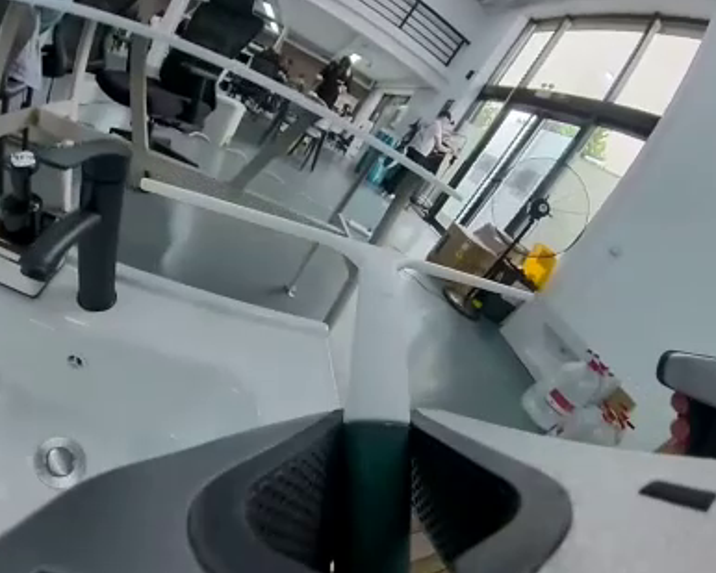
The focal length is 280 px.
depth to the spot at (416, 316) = 5.9 ft
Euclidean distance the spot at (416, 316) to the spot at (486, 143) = 11.9 ft
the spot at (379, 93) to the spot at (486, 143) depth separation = 8.0 ft
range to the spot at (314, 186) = 8.8 ft
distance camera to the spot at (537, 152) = 10.2 ft
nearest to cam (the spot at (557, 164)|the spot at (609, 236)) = The spot at (609, 236)
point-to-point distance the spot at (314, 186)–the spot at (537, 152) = 9.7 ft
